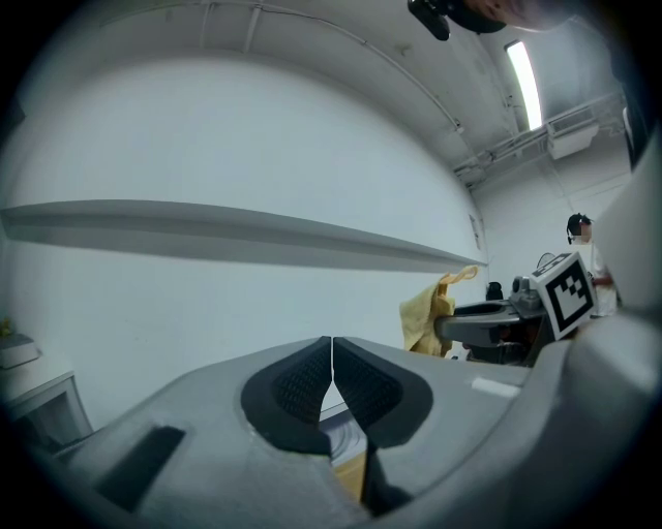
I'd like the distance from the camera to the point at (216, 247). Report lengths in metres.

0.529 metres

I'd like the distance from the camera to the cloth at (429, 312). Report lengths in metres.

0.170 metres

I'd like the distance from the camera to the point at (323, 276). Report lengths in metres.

0.729 metres

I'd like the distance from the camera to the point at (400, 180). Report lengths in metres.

0.986 metres

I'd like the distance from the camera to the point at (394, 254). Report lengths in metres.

1.003 metres

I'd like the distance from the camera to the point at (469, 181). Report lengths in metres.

2.322 metres

